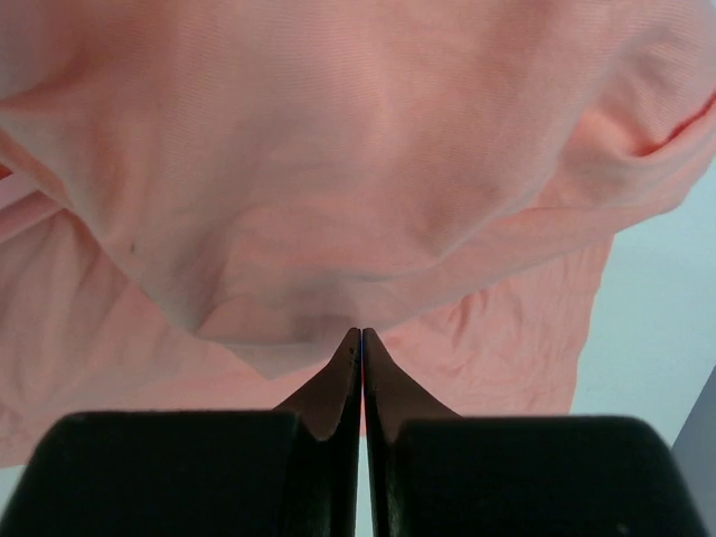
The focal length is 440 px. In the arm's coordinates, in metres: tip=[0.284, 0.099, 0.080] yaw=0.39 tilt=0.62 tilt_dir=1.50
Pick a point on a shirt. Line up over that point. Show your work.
Shirt: pixel (336, 168)
Going straight down, the gripper lands at: (361, 326)
Gap right in the image ≈ -0.014 m
Gap up in the image ≈ 0.055 m
Image right, in the arm's axes = (cos(yaw), sin(yaw)) = (cos(0.39), sin(0.39)) = (0.925, 0.380)
Image up, in the arm's axes = (-sin(yaw), cos(yaw)) = (-0.380, 0.925)
Move = gap right × image right + gap up × image up = -0.014 × (0.925, 0.380) + 0.055 × (-0.380, 0.925) = (-0.034, 0.046) m
Goal = tip + move = (0.284, 0.099) + (-0.034, 0.046) = (0.250, 0.145) m
Length of the move = √((-0.034)² + 0.046²) = 0.057 m
Lined up before the move (within 0.02 m)? 0.057 ≥ 0.02, so no
